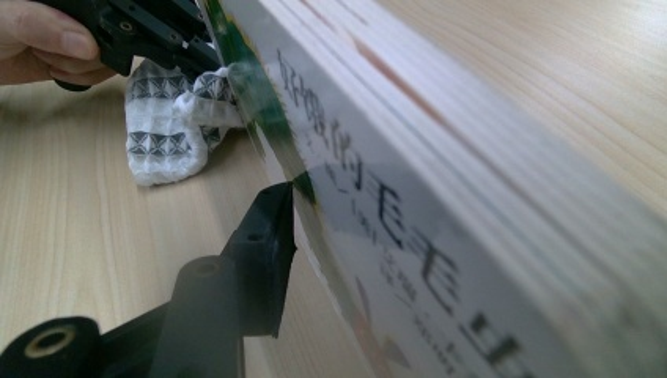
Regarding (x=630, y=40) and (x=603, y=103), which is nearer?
(x=603, y=103)

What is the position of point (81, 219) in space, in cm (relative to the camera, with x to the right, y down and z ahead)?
(-14.3, 1.7, 19.3)

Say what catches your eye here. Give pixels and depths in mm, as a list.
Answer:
- book (439, 181): 41 mm
- cloth (165, 118): 205 mm

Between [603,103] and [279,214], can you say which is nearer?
[279,214]

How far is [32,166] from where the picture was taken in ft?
0.741

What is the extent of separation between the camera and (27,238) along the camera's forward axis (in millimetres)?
189

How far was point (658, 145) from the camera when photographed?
0.595 ft

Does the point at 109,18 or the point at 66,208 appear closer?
the point at 109,18

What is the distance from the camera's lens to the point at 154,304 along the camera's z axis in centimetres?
15.7

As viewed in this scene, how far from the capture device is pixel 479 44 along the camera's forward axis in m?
0.255

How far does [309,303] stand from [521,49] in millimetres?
232

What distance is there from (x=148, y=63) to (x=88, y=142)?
7.4cm

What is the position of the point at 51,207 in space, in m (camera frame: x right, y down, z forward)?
(-0.168, 0.010, 0.202)

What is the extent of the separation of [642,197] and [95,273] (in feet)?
0.893

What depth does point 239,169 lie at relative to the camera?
0.669 feet

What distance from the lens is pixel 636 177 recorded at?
0.560 ft

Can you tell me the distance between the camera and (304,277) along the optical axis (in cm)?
15.8

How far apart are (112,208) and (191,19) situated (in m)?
0.121
